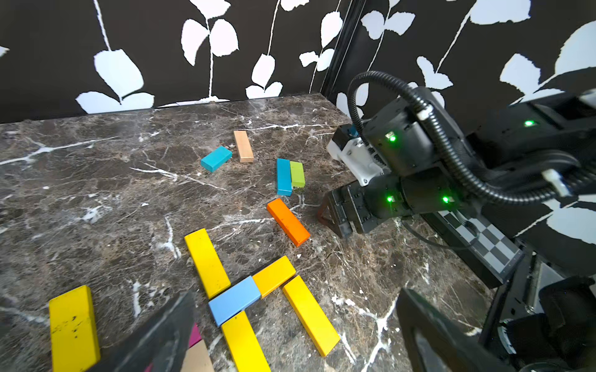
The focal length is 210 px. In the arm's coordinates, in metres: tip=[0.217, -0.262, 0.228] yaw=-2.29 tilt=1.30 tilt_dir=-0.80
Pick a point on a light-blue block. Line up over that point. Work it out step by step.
Light-blue block: at (243, 295)
Going straight down, the gripper lands at: (243, 370)
Offset right in the image ≈ -0.015 m
Offset up in the image ≈ 0.068 m
Image right, in the arm's axes = (cos(yaw), sin(yaw)) = (cos(-2.29), sin(-2.29)) = (-0.659, -0.752)
Image up, in the arm's axes = (-sin(yaw), cos(yaw)) = (0.752, -0.659)
Move = offset right × image right + offset up × image up = -0.015 × (-0.659, -0.752) + 0.068 × (0.752, -0.659) = (0.061, -0.034) m
New position = tip + move = (0.217, -0.262) + (0.061, -0.034) = (0.278, -0.296) m
Length of the move = √(0.061² + (-0.034)²) = 0.070 m
Lined up already (within 0.02 m)? 0.070 ≥ 0.02, so no
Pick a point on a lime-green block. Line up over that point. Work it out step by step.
Lime-green block: at (296, 169)
Going straight down, the gripper lands at: (243, 370)
Offset right in the image ≈ 0.061 m
Offset up in the image ≈ 0.323 m
Image right, in the arm's axes = (cos(yaw), sin(yaw)) = (cos(-2.29), sin(-2.29)) = (-0.659, -0.752)
Image up, in the arm's axes = (-sin(yaw), cos(yaw)) = (0.752, -0.659)
Move = offset right × image right + offset up × image up = 0.061 × (-0.659, -0.752) + 0.323 × (0.752, -0.659) = (0.203, -0.259) m
New position = tip + move = (0.217, -0.262) + (0.203, -0.259) = (0.420, -0.521) m
Length of the move = √(0.203² + (-0.259)²) = 0.329 m
Lined up already (within 0.02 m)? 0.329 ≥ 0.02, so no
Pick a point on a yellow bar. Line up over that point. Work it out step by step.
Yellow bar: at (73, 336)
Going straight down, the gripper lands at: (243, 370)
Offset right in the image ≈ -0.175 m
Offset up in the image ≈ 0.018 m
Image right, in the arm's axes = (cos(yaw), sin(yaw)) = (cos(-2.29), sin(-2.29)) = (-0.659, -0.752)
Image up, in the arm's axes = (-sin(yaw), cos(yaw)) = (0.752, -0.659)
Move = offset right × image right + offset up × image up = -0.175 × (-0.659, -0.752) + 0.018 × (0.752, -0.659) = (0.129, 0.120) m
New position = tip + move = (0.217, -0.262) + (0.129, 0.120) = (0.346, -0.142) m
Length of the move = √(0.129² + 0.120²) = 0.176 m
Lined up already (within 0.02 m)? 0.176 ≥ 0.02, so no
